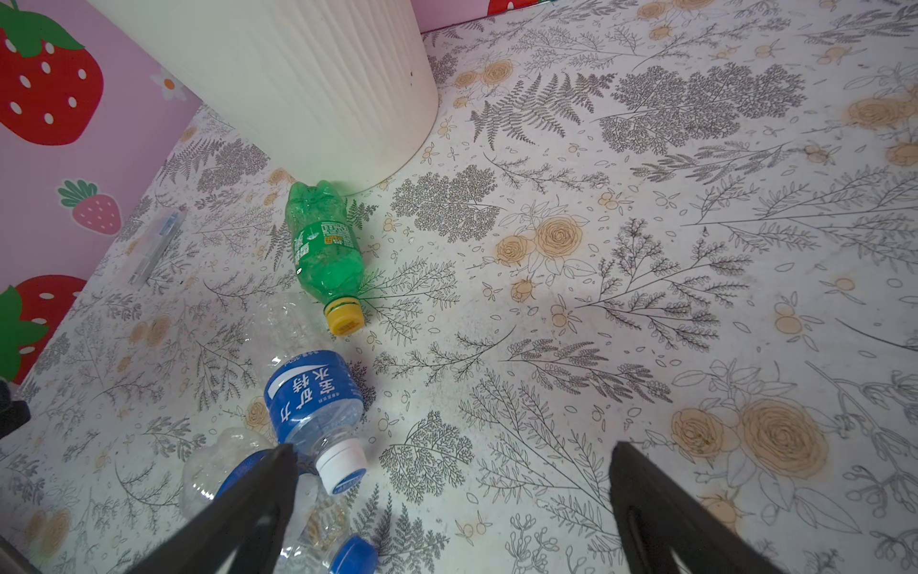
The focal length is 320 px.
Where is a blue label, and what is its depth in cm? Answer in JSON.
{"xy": [313, 381], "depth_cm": 23.4}
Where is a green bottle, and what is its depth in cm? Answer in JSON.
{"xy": [326, 252], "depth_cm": 28.7}
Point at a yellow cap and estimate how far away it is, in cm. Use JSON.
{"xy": [342, 312], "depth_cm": 27.3}
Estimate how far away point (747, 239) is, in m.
0.232
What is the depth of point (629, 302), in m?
0.241
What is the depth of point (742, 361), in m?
0.205
